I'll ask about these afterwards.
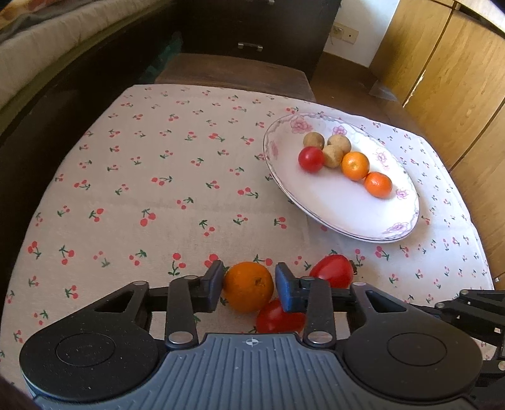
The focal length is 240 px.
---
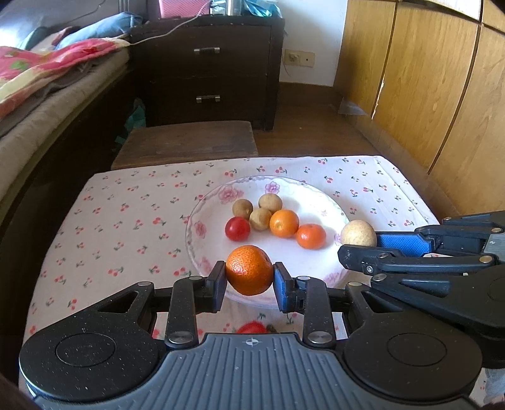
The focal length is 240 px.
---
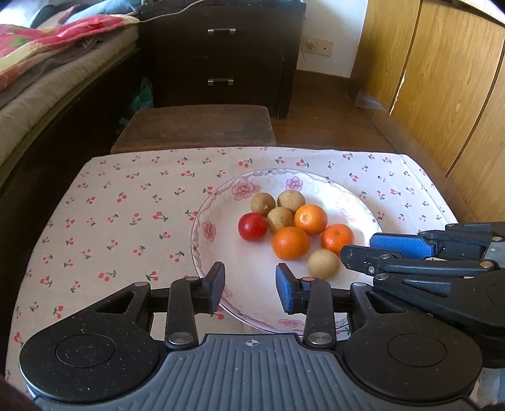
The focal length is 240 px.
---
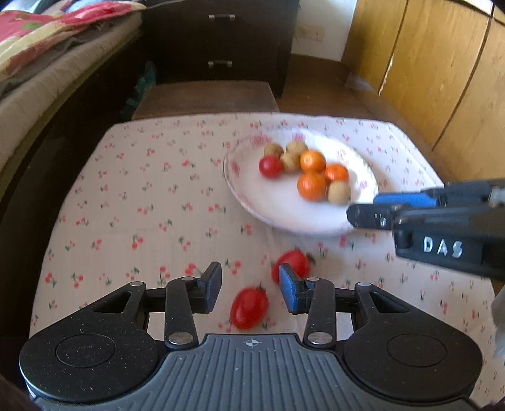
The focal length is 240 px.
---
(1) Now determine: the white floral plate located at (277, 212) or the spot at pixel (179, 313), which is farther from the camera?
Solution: The white floral plate located at (277, 212)
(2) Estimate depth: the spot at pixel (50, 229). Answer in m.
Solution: 0.223 m
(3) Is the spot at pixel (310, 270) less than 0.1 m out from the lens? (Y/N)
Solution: N
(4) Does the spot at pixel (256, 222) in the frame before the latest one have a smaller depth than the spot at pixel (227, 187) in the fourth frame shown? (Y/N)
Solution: Y
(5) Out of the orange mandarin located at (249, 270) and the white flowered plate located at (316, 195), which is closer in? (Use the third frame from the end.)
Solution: The orange mandarin
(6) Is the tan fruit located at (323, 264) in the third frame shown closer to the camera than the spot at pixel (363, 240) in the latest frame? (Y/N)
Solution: Y
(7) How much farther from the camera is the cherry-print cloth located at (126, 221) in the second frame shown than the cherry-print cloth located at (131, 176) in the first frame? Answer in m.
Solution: 0.089 m
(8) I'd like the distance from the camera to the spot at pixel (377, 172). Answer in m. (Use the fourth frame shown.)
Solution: 0.322 m
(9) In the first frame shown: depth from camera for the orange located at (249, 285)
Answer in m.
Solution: 0.143 m
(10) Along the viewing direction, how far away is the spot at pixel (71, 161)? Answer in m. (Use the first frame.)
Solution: 0.192 m
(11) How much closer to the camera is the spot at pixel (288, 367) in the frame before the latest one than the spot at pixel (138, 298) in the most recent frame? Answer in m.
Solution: 0.031 m
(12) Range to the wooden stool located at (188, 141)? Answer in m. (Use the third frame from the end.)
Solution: 0.433 m
